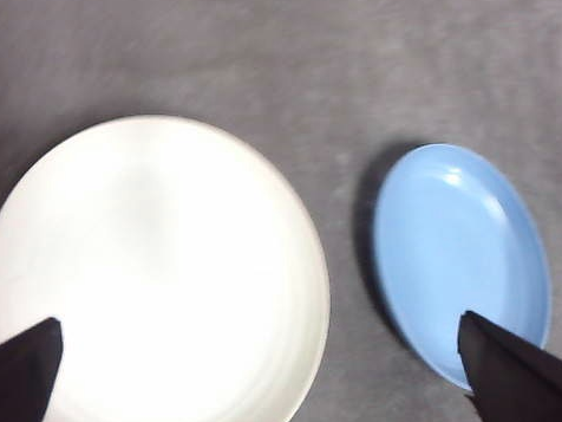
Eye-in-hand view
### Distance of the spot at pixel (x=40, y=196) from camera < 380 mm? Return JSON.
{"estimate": true}

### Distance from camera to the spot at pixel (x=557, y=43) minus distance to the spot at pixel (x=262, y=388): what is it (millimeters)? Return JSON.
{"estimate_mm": 345}

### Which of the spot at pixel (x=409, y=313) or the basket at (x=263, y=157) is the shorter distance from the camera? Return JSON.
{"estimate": null}

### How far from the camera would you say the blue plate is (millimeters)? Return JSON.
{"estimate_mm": 465}

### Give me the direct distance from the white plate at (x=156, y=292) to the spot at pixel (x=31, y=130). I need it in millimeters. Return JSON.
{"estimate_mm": 119}

